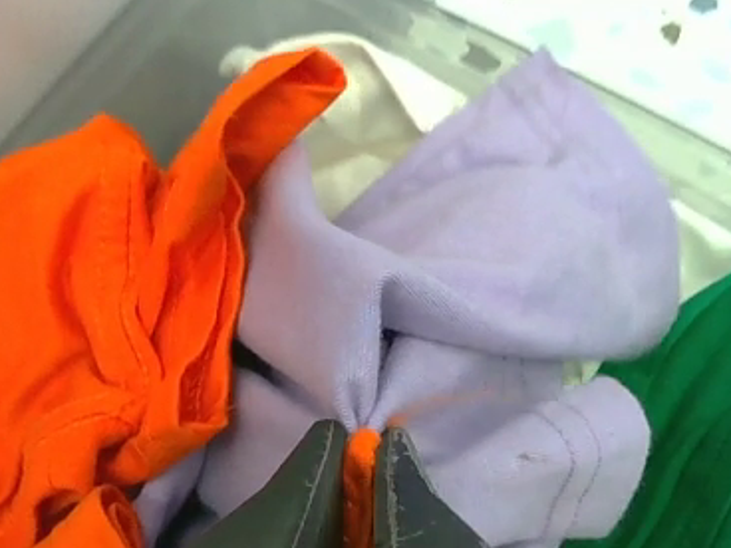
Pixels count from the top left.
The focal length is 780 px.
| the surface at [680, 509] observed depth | 23.3 cm |
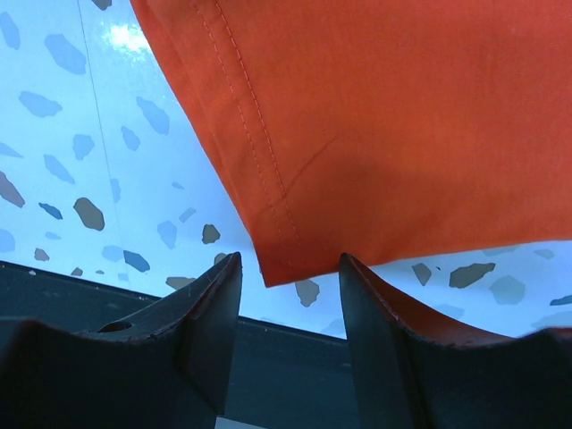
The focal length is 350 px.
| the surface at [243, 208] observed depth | 14.8 cm |
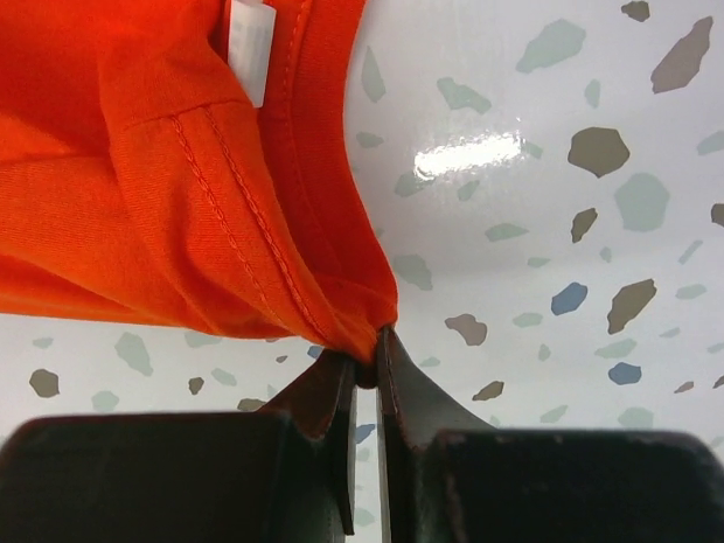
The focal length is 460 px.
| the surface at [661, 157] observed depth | 15.3 cm |
